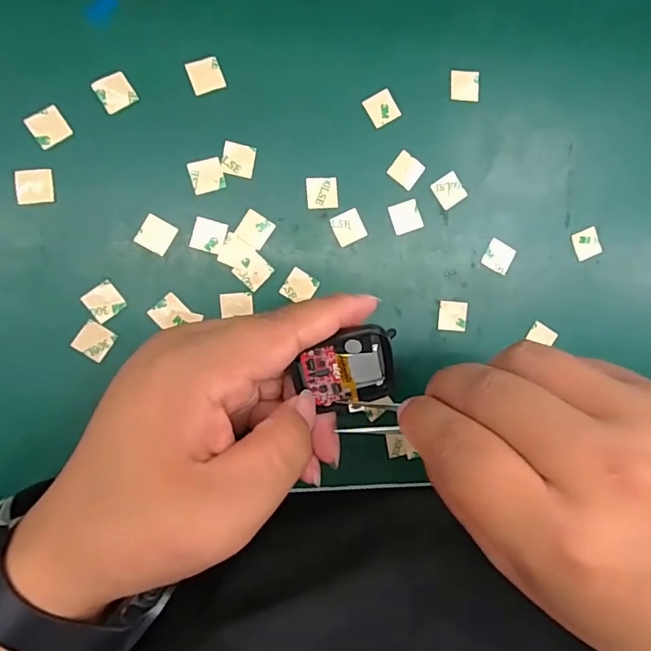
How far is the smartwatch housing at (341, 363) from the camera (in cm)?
21.6
